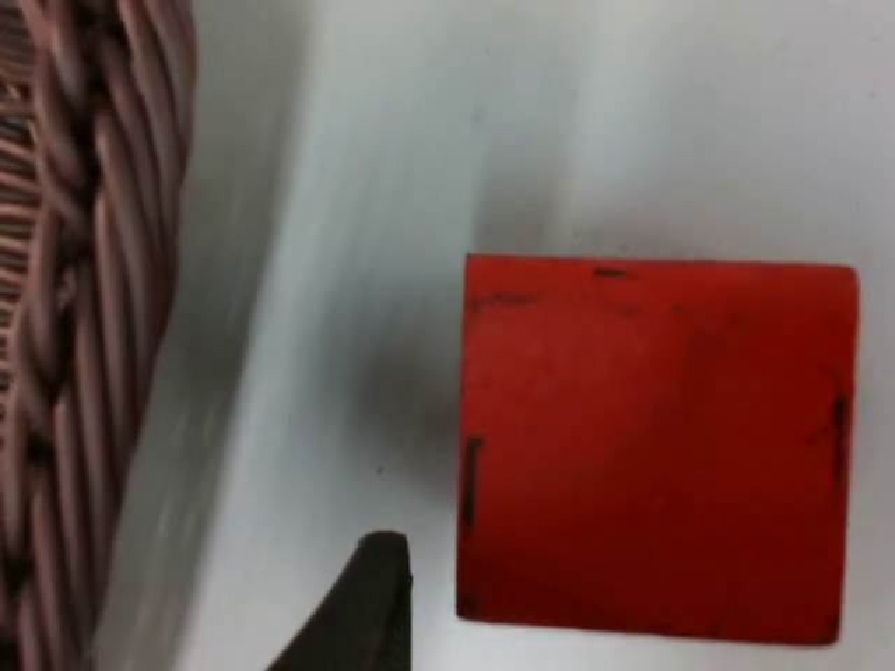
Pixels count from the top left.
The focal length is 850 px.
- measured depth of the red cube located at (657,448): 11.2 cm
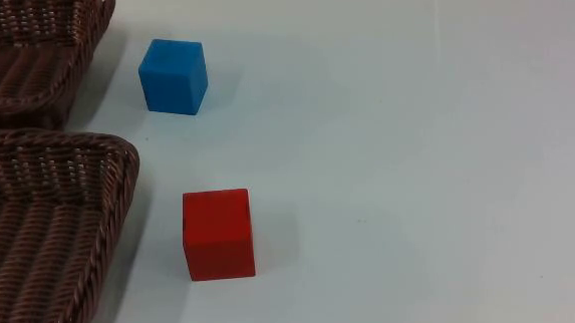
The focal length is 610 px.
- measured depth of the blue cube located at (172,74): 55.7 cm
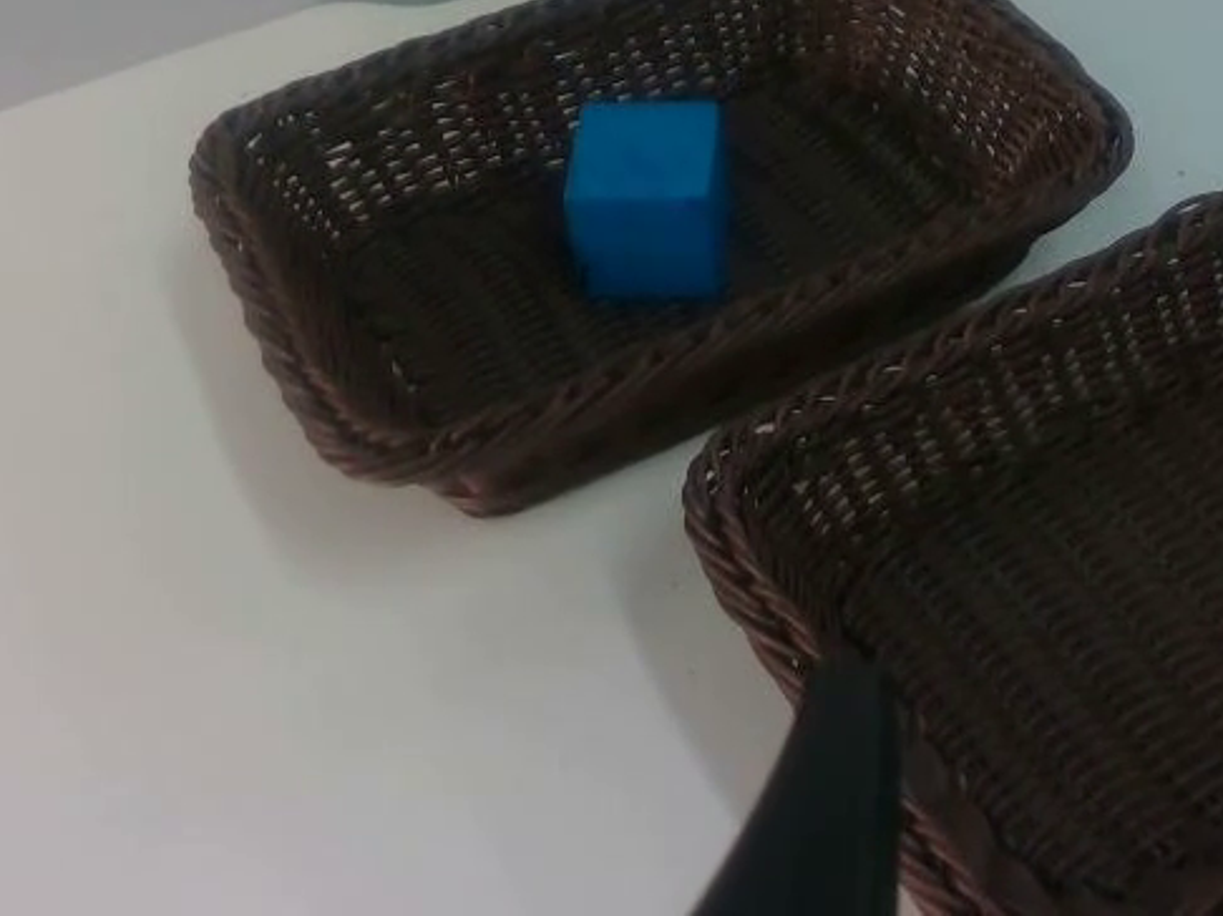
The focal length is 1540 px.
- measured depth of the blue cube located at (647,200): 51.3 cm
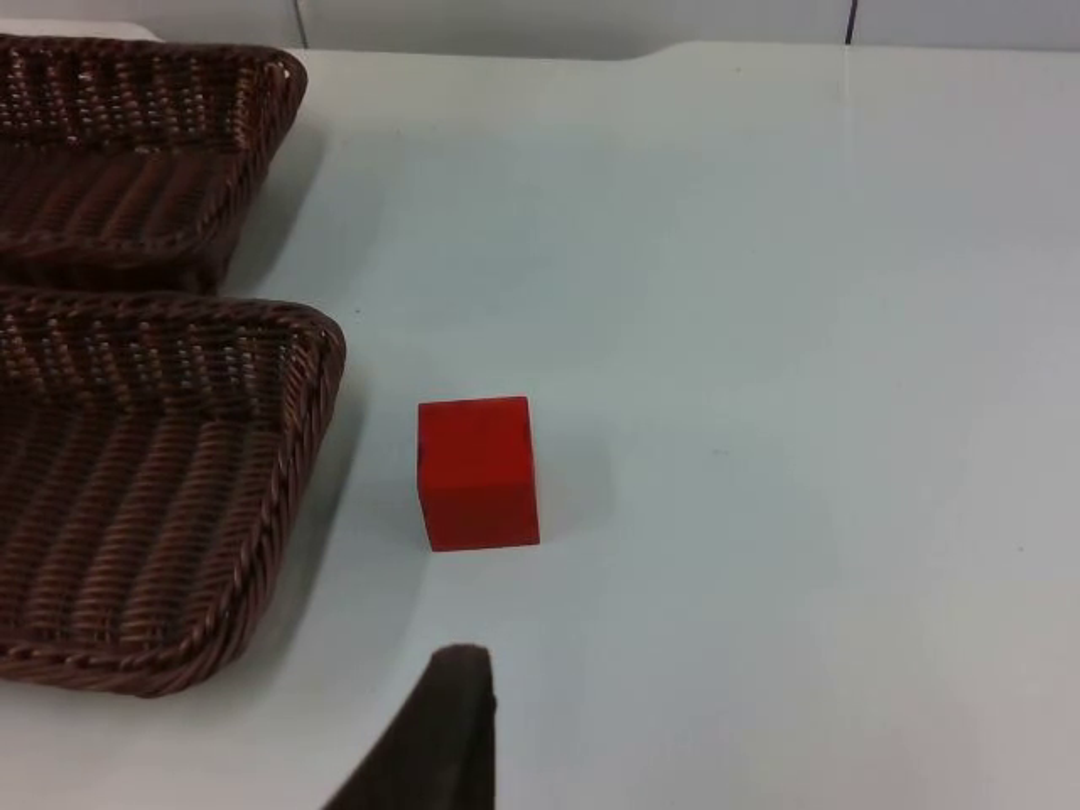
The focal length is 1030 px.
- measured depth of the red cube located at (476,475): 43.2 cm
